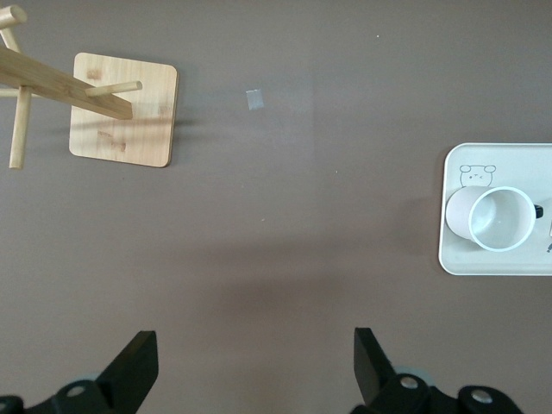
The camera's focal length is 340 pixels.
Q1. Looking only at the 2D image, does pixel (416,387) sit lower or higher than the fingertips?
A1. lower

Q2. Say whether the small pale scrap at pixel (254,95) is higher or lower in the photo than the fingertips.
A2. higher

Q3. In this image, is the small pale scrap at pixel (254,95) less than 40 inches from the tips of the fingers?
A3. yes

